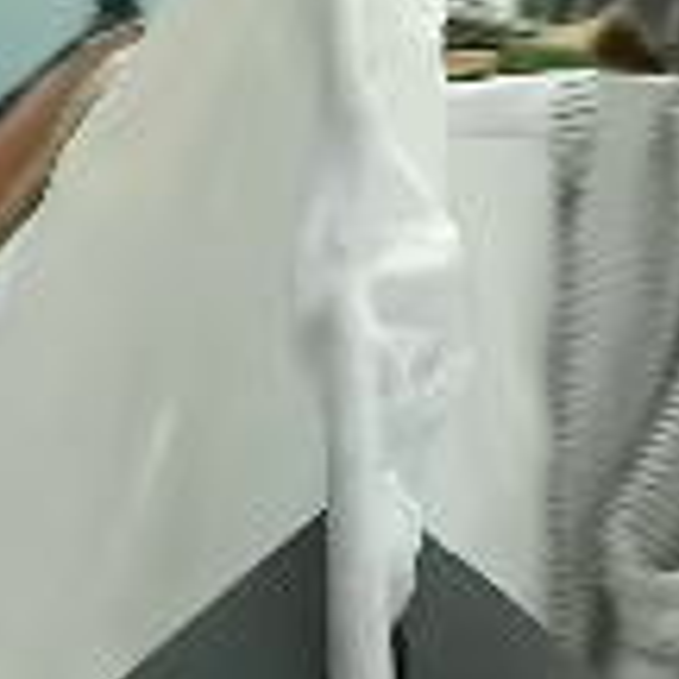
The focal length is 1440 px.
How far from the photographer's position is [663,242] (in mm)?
511

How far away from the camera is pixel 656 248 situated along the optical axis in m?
0.51

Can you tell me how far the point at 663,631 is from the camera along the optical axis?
535mm

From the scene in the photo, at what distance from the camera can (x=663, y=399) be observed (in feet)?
1.70
